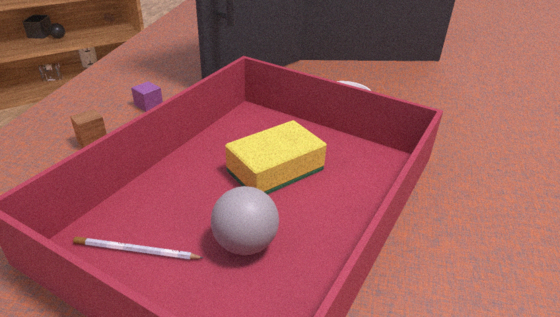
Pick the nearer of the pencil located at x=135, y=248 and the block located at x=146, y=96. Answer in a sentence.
Measured from the camera, the closer of the pencil located at x=135, y=248 and the block located at x=146, y=96 is the pencil.

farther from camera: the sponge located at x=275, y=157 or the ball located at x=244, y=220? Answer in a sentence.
Ranking the sponge located at x=275, y=157 and the ball located at x=244, y=220 by depth, the farther comes out as the sponge.

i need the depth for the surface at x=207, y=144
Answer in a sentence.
Measured from the camera, the surface at x=207, y=144 is 0.590 m away.

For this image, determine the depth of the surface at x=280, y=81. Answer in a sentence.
The picture puts the surface at x=280, y=81 at a depth of 0.638 m.

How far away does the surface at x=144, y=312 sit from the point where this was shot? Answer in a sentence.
The distance from the camera to the surface at x=144, y=312 is 0.303 m.

